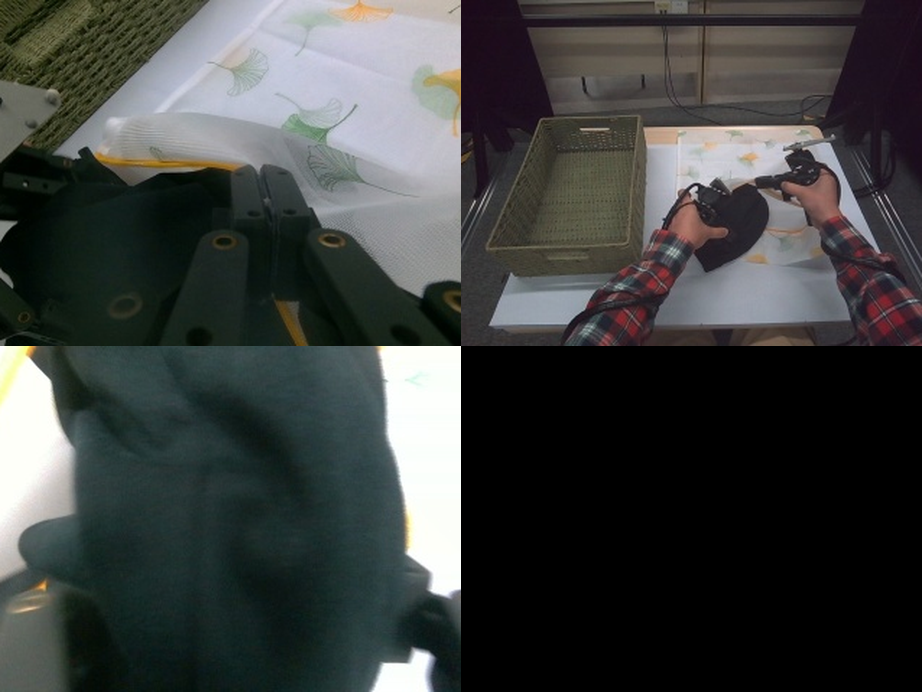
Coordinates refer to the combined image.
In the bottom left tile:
From the camera, how far is the spot at pixel <440, 401>? -> about 17.6 cm
So is the spot at pixel <45, 462> further from the camera than 7 cm, would you say? -> yes
Check whether the distance from the camera to the spot at pixel <433, 525> is below 40 cm. -> yes
